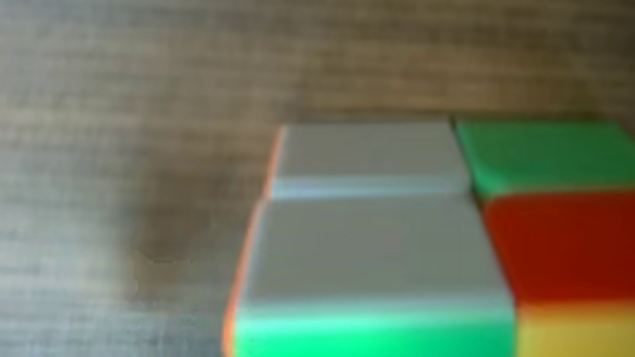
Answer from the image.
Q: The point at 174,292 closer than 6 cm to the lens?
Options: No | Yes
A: No
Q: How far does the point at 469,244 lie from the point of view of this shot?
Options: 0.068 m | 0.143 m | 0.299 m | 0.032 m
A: 0.068 m
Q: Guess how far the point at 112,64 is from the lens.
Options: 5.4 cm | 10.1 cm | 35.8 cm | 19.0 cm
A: 10.1 cm
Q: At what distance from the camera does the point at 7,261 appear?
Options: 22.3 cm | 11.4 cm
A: 11.4 cm
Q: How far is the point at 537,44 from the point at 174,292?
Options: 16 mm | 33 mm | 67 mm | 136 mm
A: 67 mm
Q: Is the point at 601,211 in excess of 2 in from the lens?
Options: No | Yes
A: Yes
